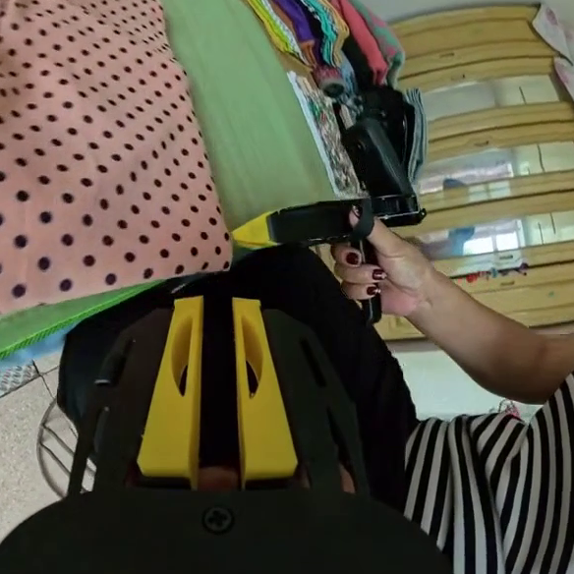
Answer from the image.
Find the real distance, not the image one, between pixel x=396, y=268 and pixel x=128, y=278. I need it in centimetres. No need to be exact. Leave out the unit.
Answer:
23
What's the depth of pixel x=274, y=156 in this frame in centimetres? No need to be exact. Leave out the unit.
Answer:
47
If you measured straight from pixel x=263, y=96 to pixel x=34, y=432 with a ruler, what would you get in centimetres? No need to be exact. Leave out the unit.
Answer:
104
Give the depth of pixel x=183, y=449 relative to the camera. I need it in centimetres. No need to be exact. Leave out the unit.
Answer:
6
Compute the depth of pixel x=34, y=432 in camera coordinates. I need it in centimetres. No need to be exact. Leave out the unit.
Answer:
48
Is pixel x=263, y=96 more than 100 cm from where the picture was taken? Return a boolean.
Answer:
false
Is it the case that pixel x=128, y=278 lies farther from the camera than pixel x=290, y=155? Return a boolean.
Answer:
false
